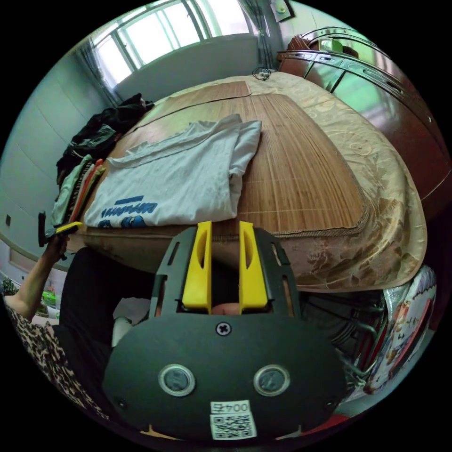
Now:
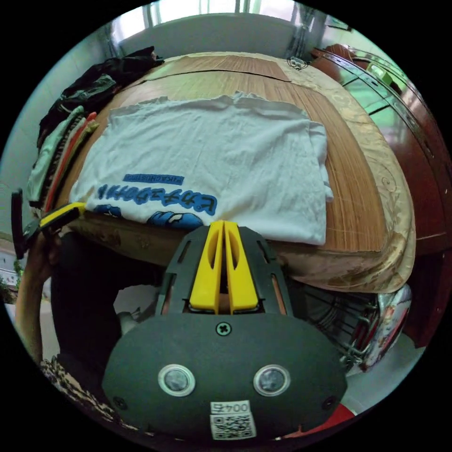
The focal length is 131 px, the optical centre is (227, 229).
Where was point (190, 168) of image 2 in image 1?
[146, 192]
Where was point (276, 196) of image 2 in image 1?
[194, 197]
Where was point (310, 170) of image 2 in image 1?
[224, 165]
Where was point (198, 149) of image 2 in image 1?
[153, 178]
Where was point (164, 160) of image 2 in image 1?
[135, 190]
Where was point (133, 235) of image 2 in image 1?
[116, 241]
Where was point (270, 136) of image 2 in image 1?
[203, 152]
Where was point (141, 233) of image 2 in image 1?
[120, 239]
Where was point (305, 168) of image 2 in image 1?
[220, 166]
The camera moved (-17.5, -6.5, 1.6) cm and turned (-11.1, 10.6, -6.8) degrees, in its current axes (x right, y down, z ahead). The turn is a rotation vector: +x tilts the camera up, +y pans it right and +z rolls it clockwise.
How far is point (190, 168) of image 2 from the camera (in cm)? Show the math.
Match in image 1: (146, 192)
Lens distortion: too large to triangulate
Depth ≈ 20.9 cm
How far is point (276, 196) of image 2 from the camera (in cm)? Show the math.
Match in image 1: (194, 197)
Lens distortion: small
Corrected for the turn = (194, 197) rotated by (11.1, -10.6, 6.8) degrees = (169, 159)
Shift in x = 169 - 276 = -107 px
Pixels from centre = 169 - 227 = -58 px
Depth = (focal length * move right - pixels from centre * move ahead) / shift = (131 * (-17.5) - (-58) * 1.6) / (-107) = (-2292.5 - (-92.8)) / (-107) = -2199.7 / (-107) = 20.6 cm
